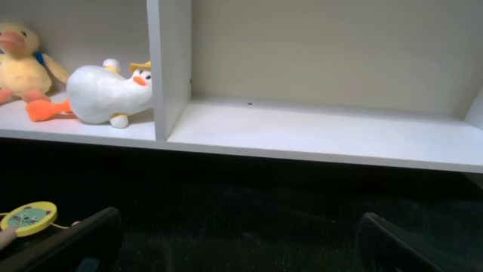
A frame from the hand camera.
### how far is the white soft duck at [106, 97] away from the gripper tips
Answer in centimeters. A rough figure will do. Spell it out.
thirty-three centimetres

